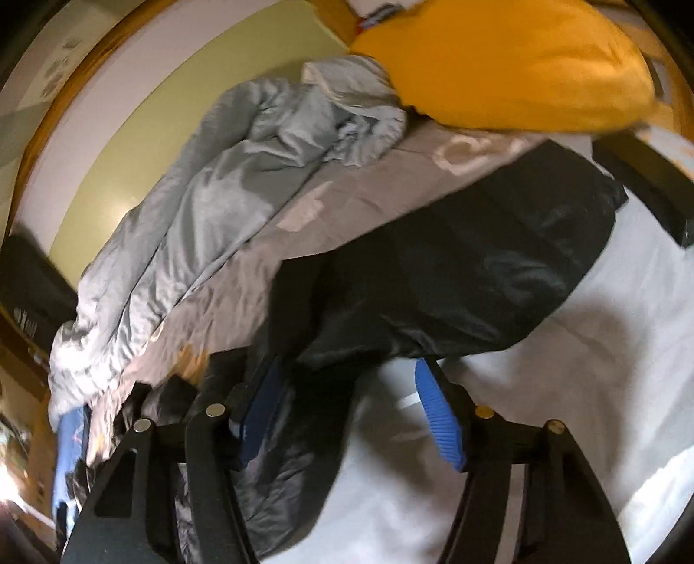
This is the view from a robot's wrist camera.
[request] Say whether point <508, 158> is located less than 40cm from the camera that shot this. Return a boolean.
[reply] true
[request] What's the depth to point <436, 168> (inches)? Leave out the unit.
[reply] 11
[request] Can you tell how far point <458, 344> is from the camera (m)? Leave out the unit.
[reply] 0.13
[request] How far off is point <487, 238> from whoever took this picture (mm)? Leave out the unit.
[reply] 164
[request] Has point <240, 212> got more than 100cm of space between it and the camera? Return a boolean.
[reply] false
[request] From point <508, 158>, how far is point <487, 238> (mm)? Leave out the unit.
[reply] 139
